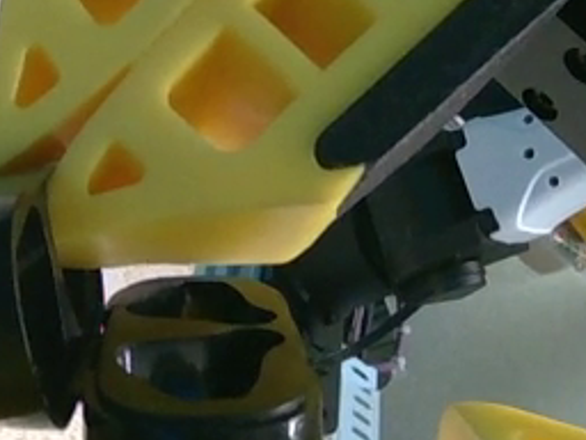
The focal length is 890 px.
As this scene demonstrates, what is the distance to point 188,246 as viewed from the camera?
0.308ft

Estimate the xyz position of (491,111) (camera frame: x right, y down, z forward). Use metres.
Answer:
(0.103, -0.058, 0.483)

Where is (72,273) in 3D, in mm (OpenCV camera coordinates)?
(-23, 6, 93)

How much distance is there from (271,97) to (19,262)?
32mm

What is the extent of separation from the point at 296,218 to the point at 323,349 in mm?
494

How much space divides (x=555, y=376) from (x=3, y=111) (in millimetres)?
819

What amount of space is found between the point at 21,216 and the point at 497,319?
762 millimetres

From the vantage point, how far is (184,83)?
0.091 metres

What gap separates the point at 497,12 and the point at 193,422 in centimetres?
4.8

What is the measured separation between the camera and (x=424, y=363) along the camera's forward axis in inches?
26.81

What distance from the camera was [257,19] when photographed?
3.49 inches

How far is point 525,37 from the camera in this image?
0.293ft

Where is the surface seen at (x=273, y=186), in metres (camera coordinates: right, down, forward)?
(-0.002, -0.003, 0.089)

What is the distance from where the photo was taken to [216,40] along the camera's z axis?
0.089 meters

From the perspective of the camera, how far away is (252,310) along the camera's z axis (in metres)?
0.096

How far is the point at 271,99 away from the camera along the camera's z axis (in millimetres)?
92

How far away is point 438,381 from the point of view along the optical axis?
26.98 inches
